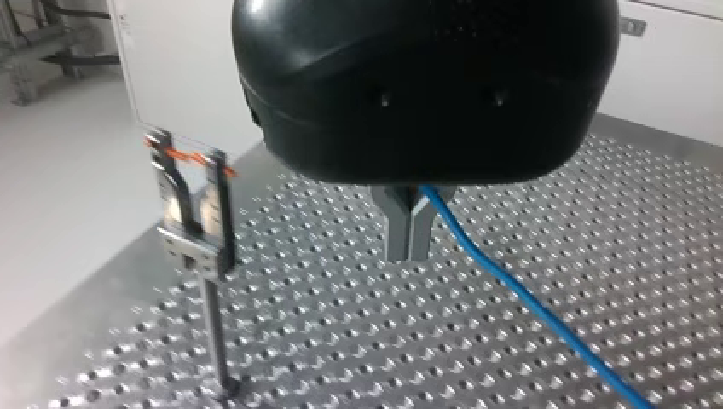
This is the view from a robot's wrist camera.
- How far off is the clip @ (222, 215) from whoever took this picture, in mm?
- 218 millimetres or so.
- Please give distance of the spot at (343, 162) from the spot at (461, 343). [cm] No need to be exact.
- Roughly 29 centimetres.
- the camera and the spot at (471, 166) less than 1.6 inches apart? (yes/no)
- No.
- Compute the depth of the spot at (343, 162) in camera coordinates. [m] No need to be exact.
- Its depth is about 0.09 metres.
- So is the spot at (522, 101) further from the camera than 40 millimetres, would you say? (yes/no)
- Yes.
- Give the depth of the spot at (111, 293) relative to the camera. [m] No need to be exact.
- It's about 0.36 metres away.
